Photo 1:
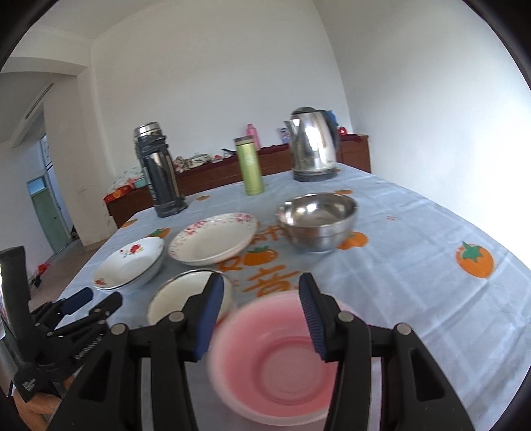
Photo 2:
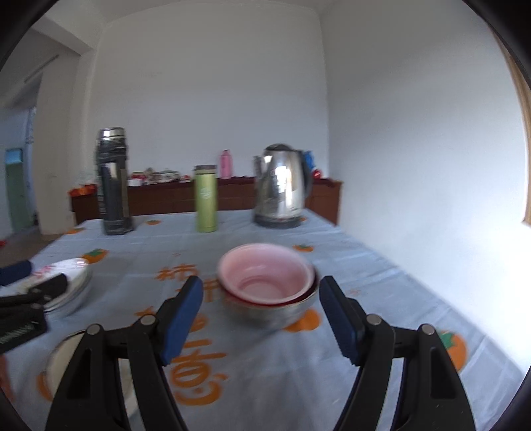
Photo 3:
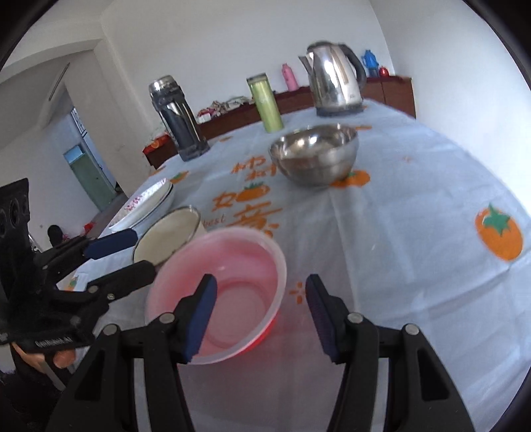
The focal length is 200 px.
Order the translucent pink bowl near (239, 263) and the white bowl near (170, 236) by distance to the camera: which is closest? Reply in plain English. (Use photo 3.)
I'd say the translucent pink bowl.
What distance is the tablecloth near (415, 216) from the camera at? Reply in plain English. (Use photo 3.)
169 millimetres.
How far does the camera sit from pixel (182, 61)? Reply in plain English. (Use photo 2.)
Pixel (182, 61) sits about 1910 millimetres away.
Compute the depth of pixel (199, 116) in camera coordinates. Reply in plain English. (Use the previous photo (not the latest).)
Around 2237 millimetres.
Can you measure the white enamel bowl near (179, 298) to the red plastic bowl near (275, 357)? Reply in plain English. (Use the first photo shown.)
Roughly 141 millimetres in a straight line.
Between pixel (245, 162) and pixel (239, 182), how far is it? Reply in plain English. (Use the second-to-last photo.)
391 millimetres
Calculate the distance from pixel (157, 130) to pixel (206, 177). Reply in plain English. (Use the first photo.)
I get 1775 millimetres.
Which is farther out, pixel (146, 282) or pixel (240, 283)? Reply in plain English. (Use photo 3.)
I'd go with pixel (240, 283).
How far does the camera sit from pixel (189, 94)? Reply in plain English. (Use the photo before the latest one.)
Maybe 2110 millimetres.
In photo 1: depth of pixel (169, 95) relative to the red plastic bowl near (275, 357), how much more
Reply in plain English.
1957 millimetres farther.
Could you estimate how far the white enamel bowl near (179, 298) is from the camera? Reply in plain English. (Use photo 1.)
Estimated at 234 millimetres.
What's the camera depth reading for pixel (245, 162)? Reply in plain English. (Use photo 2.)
I'd say 2524 millimetres.
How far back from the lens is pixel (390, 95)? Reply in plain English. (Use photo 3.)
Depth: 1541 millimetres.
